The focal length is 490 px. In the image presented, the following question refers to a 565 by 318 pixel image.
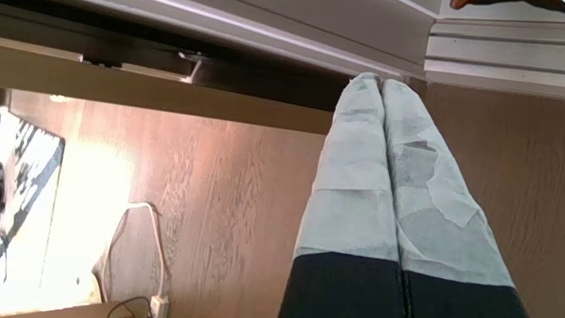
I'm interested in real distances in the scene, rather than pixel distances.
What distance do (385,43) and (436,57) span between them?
0.109 m

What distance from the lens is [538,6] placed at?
2.108ft

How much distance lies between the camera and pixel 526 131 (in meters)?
0.758

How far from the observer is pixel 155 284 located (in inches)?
65.88

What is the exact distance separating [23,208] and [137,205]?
1.389m

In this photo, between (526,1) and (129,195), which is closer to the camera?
(526,1)

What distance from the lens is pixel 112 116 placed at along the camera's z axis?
209.7 centimetres

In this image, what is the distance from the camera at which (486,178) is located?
81.0cm

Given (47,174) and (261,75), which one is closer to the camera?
(261,75)

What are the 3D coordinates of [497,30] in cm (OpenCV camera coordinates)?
(34.6, -20.6, 73.0)

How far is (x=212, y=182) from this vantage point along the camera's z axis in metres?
1.462

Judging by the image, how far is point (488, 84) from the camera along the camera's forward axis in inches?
31.04

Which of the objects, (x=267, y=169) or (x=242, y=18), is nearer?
(x=242, y=18)

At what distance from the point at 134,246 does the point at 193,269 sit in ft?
1.372

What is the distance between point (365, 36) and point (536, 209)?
0.389 m

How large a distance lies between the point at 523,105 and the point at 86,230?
1.923 metres

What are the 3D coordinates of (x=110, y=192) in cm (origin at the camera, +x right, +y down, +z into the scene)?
(-68.3, 13.2, 204.3)

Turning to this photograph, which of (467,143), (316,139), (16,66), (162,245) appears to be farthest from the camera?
(162,245)

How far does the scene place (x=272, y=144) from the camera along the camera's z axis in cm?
125.9

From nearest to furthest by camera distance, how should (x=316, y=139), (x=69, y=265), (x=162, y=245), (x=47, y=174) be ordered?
(x=316, y=139), (x=162, y=245), (x=69, y=265), (x=47, y=174)

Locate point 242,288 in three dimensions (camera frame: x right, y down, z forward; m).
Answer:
(-0.099, 0.334, 1.306)

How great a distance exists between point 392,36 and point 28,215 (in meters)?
2.664

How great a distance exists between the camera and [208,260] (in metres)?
1.441
